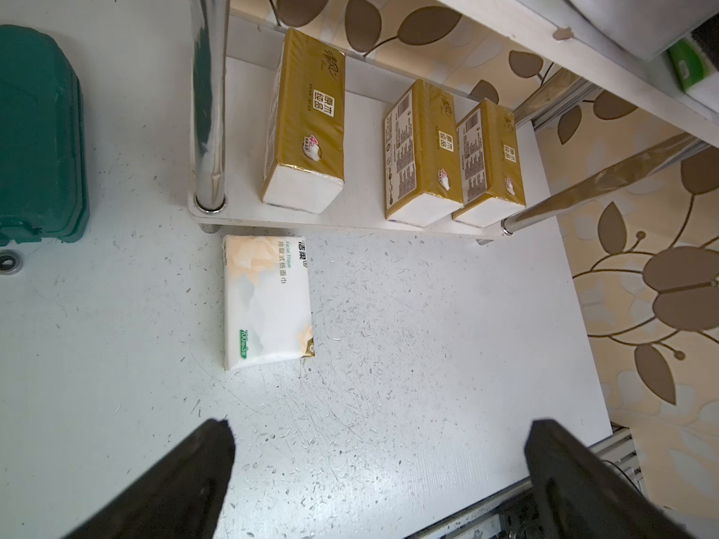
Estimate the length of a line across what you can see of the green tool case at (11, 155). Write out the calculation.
Physical size ~ 18.9 cm
Endpoints: (11, 25), (11, 240)
Size in the image = 240 - 25 = 215 px
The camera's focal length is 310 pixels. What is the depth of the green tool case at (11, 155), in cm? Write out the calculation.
Distance from the camera = focal length * physical size / size in the image = 310 * 18.9 / 215 = 27.3 cm
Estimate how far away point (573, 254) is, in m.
0.783
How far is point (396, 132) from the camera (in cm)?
42.1
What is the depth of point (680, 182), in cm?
60.5
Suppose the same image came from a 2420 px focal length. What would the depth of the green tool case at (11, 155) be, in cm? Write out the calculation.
Distance from the camera = focal length * physical size / size in the image = 2420 * 18.9 / 215 = 212.7 cm
